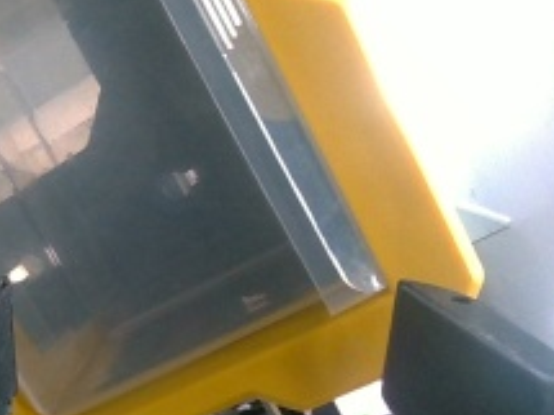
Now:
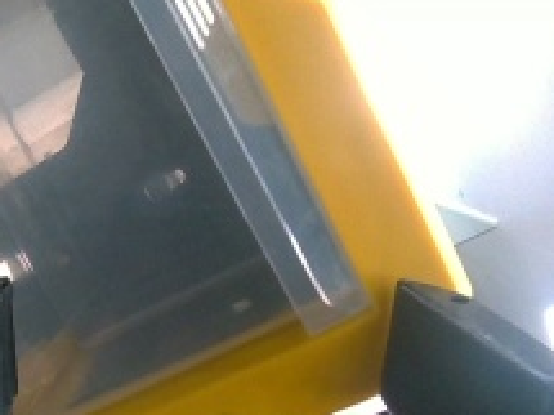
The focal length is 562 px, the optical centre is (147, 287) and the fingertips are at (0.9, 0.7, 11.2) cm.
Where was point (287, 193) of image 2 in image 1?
[309, 183]
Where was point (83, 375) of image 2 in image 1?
[111, 361]
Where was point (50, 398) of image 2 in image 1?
[80, 382]
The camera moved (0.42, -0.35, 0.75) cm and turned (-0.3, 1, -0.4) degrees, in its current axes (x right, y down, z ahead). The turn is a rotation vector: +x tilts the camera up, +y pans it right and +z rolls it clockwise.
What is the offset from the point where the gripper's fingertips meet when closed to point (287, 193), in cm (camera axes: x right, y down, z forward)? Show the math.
Same point in image 1: (309, 183)
Lens distortion: small
Without the rotation = (309, 183) rotated by (0.3, -1, 0.4) degrees = (299, 182)
Parallax in x = 299 - 287 = 12 px
Pixels from centre = 299 - 147 = 152 px
Depth = (focal length × move right - pixels from centre × move ahead) / parallax = (562 × 0.42 - 152 × 0.75) / 12 = (236.04 - 114) / 12 = 122.04 / 12 = 10.2 cm
Right of the camera = (x - centre x) × depth / focal length = (287 - 147) × 10.2 / 562 = 2.5 cm
Down from the camera = (y - centre y) × depth / focal length = (193 - 287) × 10.2 / 562 = -1.7 cm
Offset = (right, down, depth) - fingertips = (2.5, -1.7, 10.2) - (0.9, 0.7, 11.2) = (1.6, -2.4, -1.0) cm
Between the fingers? no
